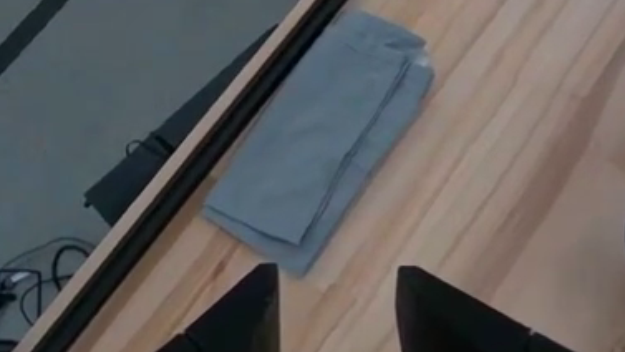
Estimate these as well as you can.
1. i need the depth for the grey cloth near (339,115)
50.6 centimeters
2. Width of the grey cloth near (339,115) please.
12.0 centimeters
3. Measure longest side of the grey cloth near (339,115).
25.2 centimeters
